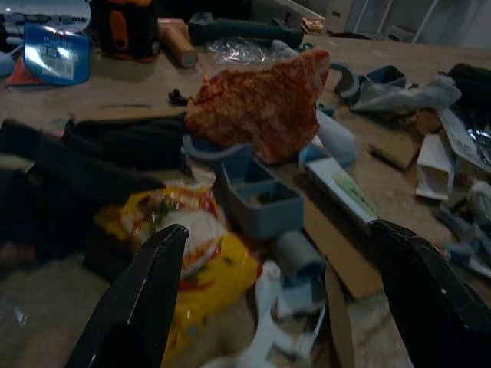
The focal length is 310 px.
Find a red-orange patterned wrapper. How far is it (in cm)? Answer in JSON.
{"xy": [261, 99], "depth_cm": 30.6}
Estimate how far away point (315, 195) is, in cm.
29.3
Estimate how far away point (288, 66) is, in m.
0.306
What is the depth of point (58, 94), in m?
0.384
